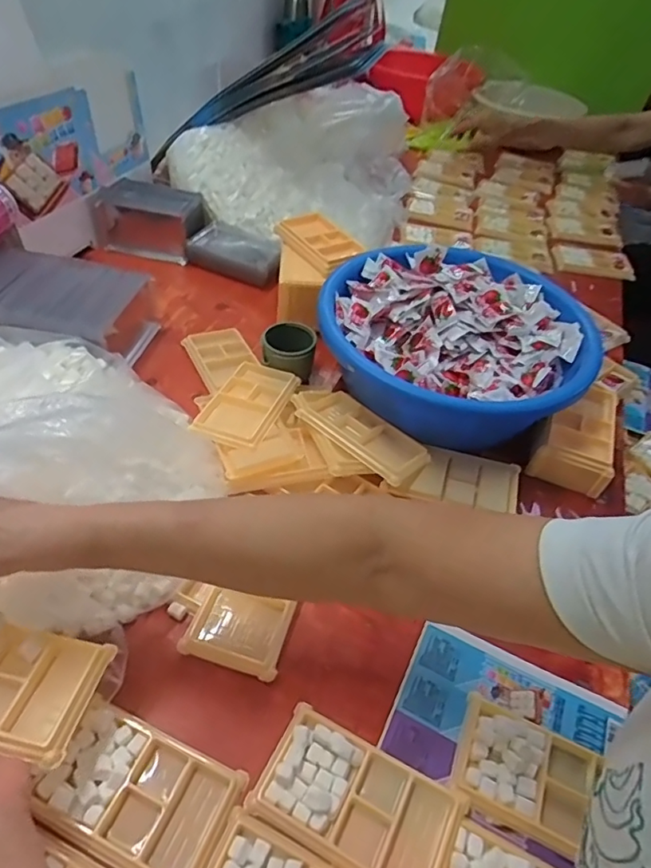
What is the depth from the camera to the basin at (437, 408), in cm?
66.7
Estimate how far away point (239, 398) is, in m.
0.613
